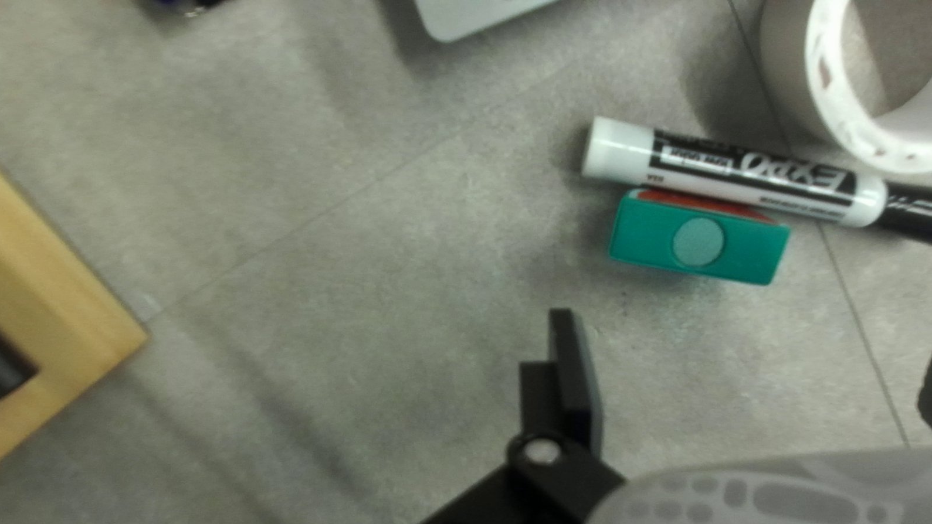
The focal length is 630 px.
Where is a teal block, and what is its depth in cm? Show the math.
Position in the image: (698, 237)
Endpoints: (615, 221), (784, 251)
Size in the image = √((784 - 615)² + (251 - 221)²) = 172 px
Actual size ≈ 5.2 cm
Depth = focal length × actual size / size in the image = 630 × 5.2 / 172 = 19.0 cm
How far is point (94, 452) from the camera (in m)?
0.274
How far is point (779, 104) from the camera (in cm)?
19.5
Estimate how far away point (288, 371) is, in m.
0.250
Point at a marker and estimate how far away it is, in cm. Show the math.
Position in the image: (739, 172)
Endpoints: (770, 208), (780, 156)
Size in the image = √((780 - 770)² + (208 - 156)²) = 53 px
Actual size ≈ 1.6 cm
Depth = focal length × actual size / size in the image = 630 × 1.6 / 53 = 19.0 cm
